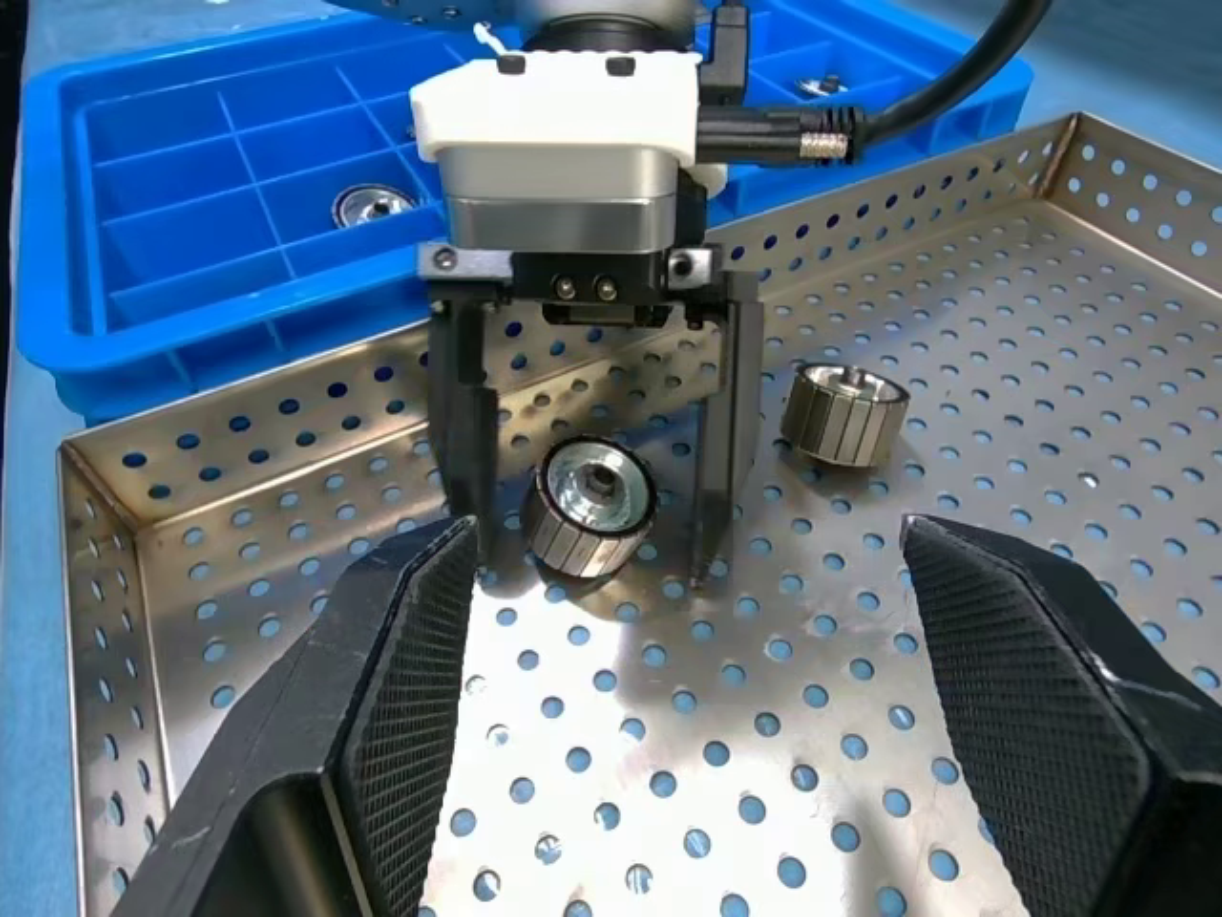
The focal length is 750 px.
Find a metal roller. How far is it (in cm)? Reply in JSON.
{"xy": [846, 411], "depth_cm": 21.4}
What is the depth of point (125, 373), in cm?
20.0
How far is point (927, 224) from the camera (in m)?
0.31
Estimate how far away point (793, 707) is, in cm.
18.5
